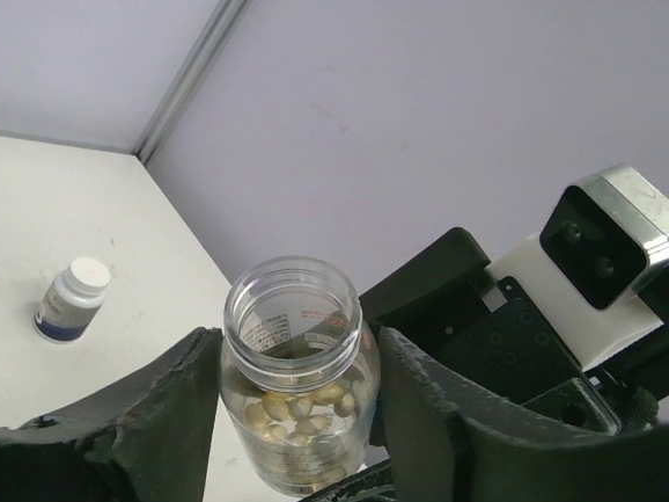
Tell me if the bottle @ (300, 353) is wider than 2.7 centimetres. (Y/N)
Y
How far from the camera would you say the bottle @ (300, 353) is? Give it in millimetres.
126
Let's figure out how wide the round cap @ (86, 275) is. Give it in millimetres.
36
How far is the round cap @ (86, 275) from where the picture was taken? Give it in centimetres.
43.0
